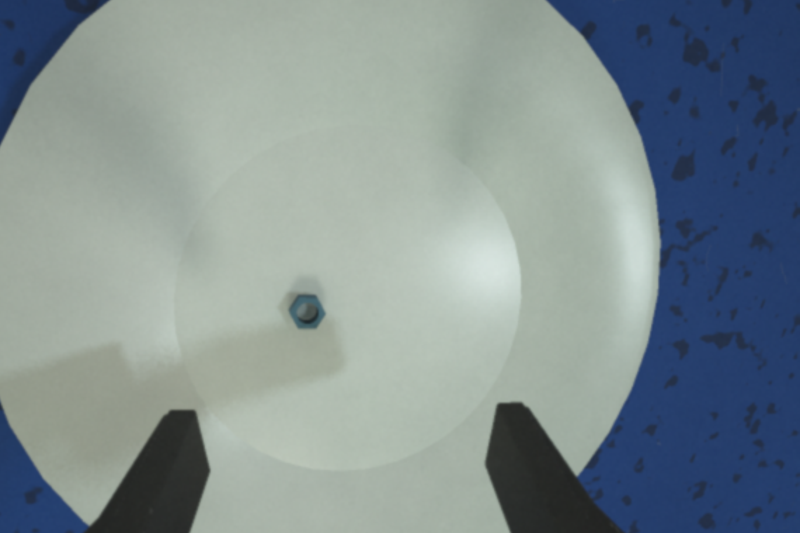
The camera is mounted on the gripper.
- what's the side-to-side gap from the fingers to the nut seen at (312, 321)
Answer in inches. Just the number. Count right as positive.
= -0.4
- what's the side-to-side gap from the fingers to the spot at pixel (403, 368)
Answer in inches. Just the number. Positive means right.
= 0.8
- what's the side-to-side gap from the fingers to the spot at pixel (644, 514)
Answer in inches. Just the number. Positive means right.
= 5.2
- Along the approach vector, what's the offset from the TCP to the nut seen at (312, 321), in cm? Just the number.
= 4.2
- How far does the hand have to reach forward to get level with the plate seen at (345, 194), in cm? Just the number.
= 5.8
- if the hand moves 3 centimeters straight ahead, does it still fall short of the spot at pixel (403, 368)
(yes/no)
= yes
